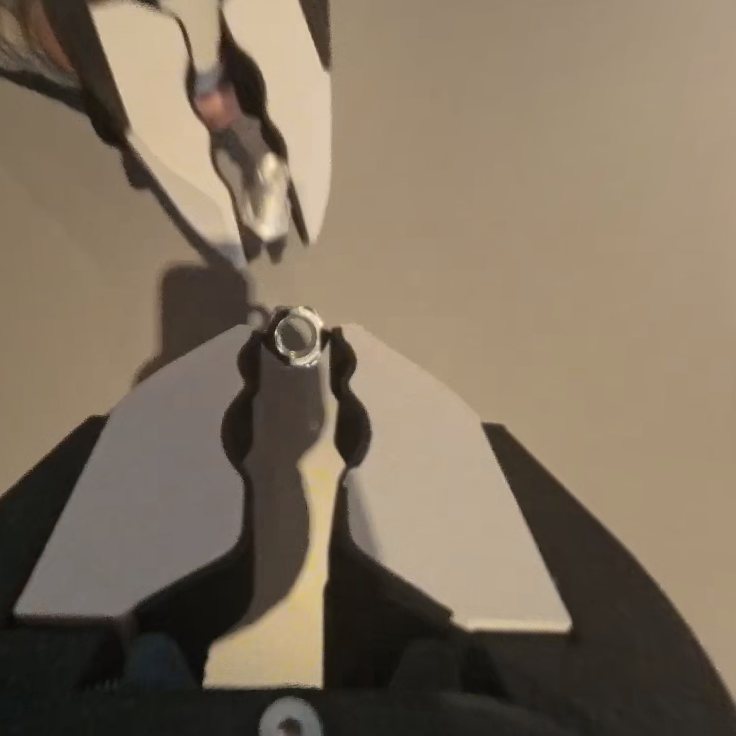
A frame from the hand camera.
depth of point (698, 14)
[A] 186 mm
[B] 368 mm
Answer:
[B]
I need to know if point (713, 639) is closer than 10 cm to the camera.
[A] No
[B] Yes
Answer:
[A]
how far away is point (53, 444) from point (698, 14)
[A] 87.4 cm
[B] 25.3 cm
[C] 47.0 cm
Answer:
[C]
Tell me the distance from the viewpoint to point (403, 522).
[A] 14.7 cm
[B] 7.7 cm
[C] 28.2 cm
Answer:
[B]
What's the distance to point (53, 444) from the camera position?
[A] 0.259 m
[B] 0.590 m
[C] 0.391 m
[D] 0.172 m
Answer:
[A]
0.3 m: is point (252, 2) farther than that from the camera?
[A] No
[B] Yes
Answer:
[A]
